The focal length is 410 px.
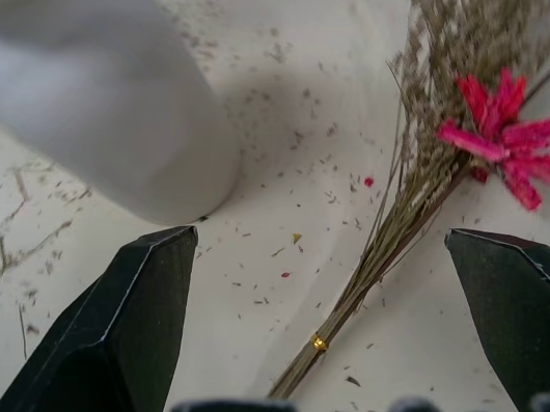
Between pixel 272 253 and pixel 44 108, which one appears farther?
pixel 272 253

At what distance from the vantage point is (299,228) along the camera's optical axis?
0.720ft

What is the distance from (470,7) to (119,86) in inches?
6.11

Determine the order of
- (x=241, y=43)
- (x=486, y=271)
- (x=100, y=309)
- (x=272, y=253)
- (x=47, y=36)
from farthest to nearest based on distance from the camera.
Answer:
(x=241, y=43) → (x=272, y=253) → (x=47, y=36) → (x=486, y=271) → (x=100, y=309)

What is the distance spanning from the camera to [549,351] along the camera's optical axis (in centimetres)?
6.7

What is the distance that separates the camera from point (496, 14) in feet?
0.569

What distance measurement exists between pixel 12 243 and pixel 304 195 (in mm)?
177

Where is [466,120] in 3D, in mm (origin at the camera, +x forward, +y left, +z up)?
(167, -79, 35)

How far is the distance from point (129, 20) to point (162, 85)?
0.91 inches

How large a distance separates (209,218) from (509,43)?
0.557 feet

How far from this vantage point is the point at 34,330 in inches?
8.96

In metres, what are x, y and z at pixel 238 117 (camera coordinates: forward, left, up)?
(0.251, 0.022, 0.054)

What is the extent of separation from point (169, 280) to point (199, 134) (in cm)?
10.3

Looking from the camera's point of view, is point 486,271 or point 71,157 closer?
point 486,271

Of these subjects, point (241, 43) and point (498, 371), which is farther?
point (241, 43)

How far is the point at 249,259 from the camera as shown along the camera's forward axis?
21.9cm

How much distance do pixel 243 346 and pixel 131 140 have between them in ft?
0.368

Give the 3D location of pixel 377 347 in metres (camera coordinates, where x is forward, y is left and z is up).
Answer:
(0.191, -0.048, -0.066)

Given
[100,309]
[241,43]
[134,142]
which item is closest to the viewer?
[100,309]

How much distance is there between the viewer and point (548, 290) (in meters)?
0.067

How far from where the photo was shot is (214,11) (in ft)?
0.946

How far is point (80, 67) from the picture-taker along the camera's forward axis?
0.428 ft

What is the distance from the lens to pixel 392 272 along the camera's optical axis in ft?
0.662
